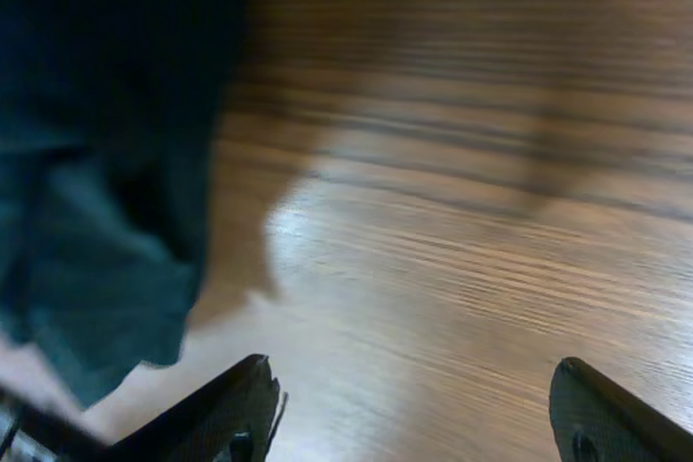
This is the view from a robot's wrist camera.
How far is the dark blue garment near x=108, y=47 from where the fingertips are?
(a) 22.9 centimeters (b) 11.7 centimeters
b
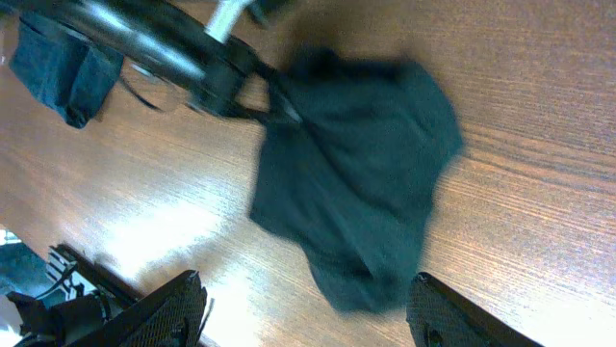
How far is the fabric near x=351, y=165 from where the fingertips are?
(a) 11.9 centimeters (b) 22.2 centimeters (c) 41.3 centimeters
b
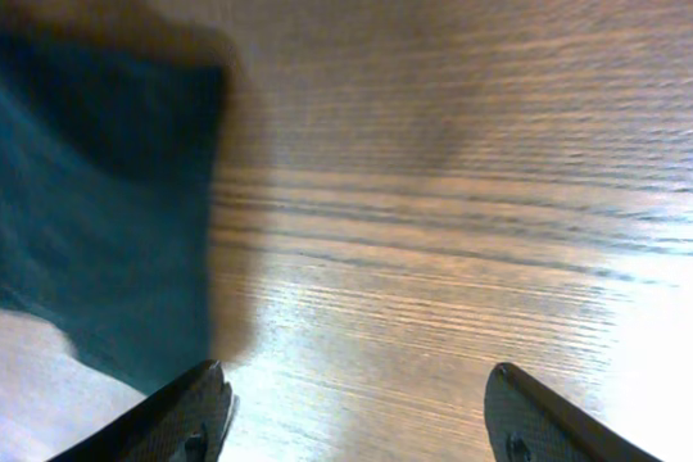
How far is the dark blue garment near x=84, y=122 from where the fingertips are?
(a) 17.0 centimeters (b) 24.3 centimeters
a
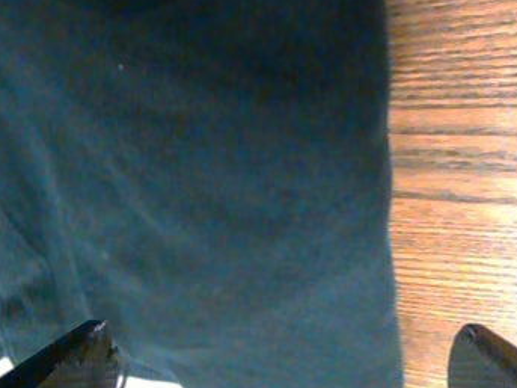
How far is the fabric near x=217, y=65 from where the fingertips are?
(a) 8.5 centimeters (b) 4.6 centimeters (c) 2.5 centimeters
a
